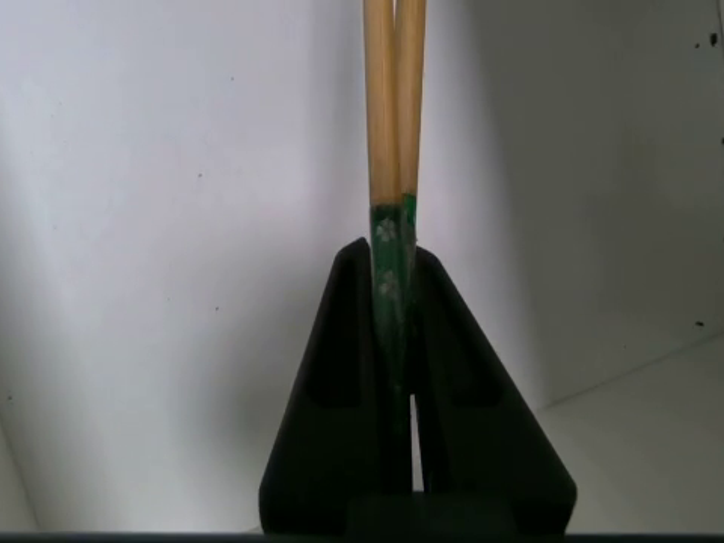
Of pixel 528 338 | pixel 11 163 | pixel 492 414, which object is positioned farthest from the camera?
pixel 528 338

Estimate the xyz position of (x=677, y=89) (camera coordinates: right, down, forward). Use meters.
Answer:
(0.175, -0.101, 0.273)

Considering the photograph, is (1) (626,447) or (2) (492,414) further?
(1) (626,447)

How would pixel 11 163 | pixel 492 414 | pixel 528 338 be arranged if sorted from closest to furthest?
1. pixel 492 414
2. pixel 11 163
3. pixel 528 338

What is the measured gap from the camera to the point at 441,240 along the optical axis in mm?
240

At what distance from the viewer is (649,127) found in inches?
10.60

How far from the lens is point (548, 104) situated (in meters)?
0.251

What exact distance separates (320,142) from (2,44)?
0.417 feet

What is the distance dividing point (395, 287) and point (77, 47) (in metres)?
0.178

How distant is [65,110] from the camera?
18.9 centimetres

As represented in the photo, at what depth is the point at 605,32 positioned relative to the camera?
10.14 inches

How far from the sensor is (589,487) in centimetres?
20.2

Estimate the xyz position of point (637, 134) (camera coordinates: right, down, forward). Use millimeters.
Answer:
(149, -74, 268)

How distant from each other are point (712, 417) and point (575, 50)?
190 millimetres

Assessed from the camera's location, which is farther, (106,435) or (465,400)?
(106,435)

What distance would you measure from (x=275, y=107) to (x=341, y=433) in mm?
173

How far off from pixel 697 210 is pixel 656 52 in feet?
0.300

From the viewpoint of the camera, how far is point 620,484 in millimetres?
199

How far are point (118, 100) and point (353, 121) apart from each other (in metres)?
0.099

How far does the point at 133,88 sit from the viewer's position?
19.6cm

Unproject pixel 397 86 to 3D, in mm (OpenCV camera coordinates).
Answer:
(7, -36, 95)

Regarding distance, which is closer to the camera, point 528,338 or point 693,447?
point 693,447

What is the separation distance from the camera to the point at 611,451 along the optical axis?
22.0 centimetres
